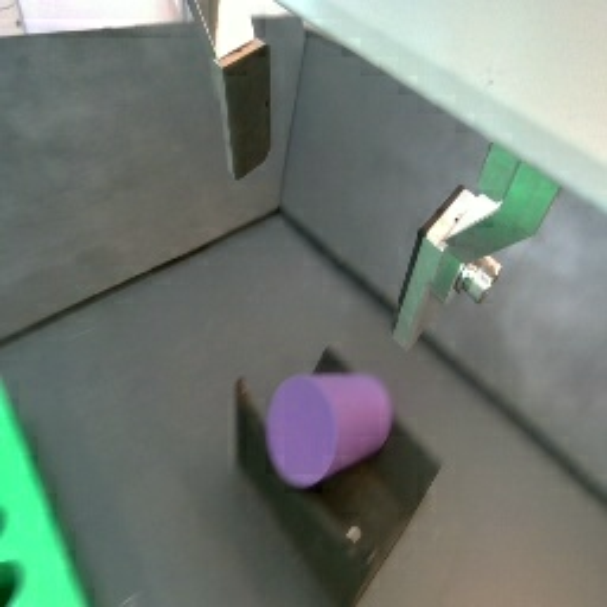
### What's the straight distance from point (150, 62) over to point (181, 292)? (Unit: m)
0.210

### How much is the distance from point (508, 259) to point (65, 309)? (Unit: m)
0.457

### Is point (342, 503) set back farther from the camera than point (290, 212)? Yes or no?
No.

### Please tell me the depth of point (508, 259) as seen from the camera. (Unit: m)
0.383

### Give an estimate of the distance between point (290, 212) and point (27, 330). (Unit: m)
0.321

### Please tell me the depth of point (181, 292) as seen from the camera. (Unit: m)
0.415

